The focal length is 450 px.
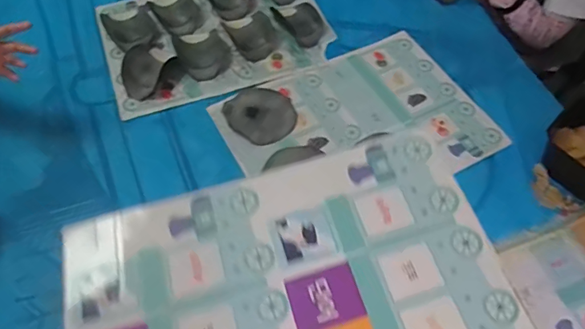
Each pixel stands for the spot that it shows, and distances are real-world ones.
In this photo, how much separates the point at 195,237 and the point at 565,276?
0.66 m

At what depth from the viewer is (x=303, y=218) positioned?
623 millimetres

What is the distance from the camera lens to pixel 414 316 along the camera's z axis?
540 mm

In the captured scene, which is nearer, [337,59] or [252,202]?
[252,202]

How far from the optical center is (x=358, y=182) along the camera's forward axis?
2.107ft

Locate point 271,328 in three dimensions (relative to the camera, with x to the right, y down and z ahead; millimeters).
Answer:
(-25, 201, 555)

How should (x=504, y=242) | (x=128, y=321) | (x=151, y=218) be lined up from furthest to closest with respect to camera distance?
(x=504, y=242)
(x=151, y=218)
(x=128, y=321)

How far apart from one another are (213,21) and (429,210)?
0.81 metres

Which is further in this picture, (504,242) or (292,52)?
(292,52)

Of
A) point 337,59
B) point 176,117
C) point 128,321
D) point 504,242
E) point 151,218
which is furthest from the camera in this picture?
point 337,59

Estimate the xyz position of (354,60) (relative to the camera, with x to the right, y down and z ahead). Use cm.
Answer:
(15.3, -25.8, 111.7)

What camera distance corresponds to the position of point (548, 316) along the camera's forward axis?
77.3cm

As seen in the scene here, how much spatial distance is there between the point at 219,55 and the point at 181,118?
202 mm

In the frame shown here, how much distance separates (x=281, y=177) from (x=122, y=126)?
496mm

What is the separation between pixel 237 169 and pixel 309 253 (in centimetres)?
33.5

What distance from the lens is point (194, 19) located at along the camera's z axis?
1.19 m

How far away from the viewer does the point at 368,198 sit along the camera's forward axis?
2.063ft

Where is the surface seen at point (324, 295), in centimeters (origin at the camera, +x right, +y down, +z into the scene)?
(4.1, 16.5, 57.0)

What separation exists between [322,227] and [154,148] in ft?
1.58

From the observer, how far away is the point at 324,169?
65.7cm

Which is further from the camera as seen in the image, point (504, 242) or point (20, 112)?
point (20, 112)

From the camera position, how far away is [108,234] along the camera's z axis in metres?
0.61

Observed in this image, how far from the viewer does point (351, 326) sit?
547 mm
